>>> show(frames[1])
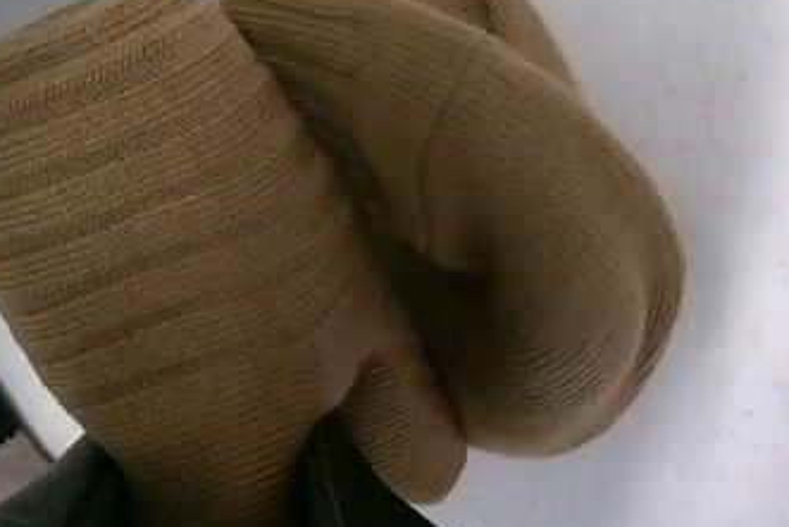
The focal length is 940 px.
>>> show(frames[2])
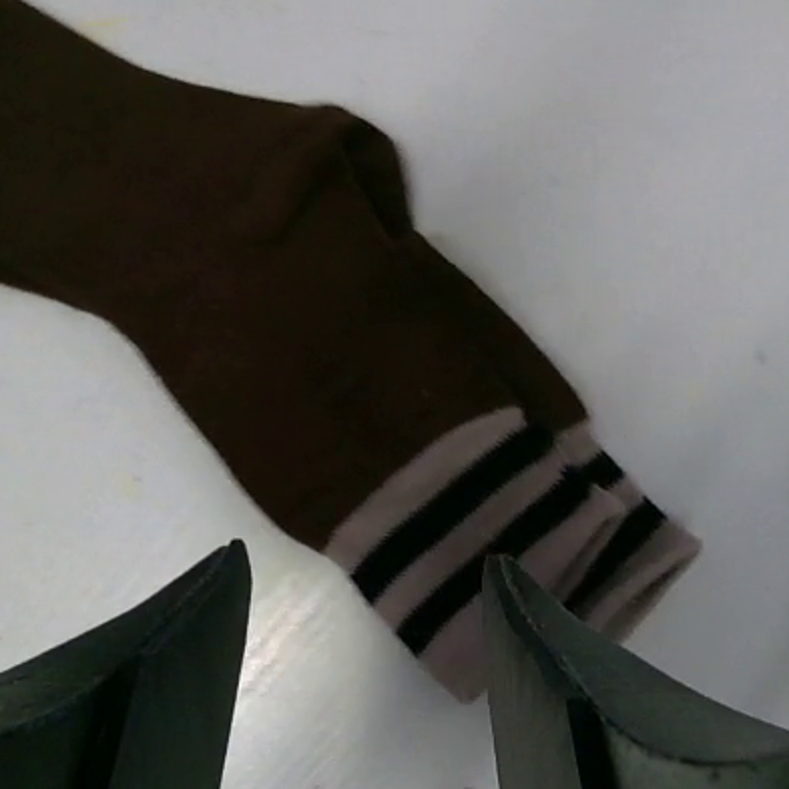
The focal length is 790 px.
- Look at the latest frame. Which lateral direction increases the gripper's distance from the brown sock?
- right
